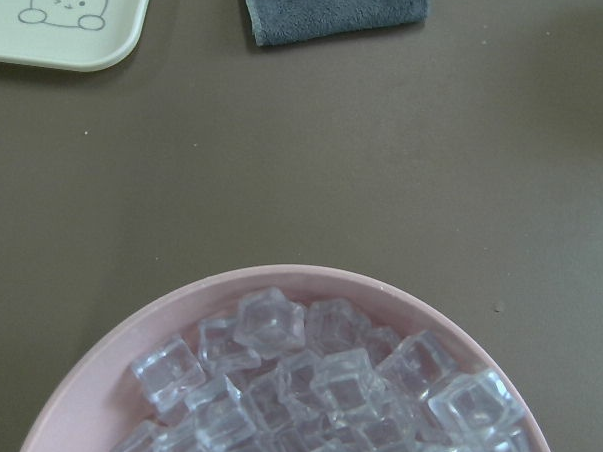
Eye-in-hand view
From the viewpoint of this photo, pixel <145, 107> is 30.8 centimetres away.
Between pixel <497, 367> and pixel <17, 364>, the one that comes first in depth is pixel <497, 367>.
Along the camera's viewing axis, pixel <249, 50> is 31.9 centimetres out.
The distance from the camera to pixel <329, 404> is 19.5 centimetres.
distance from pixel <145, 107> to pixel <249, 50> is roughly 8.0 centimetres
The z-distance from the camera to pixel <260, 145> is 30.2 centimetres.
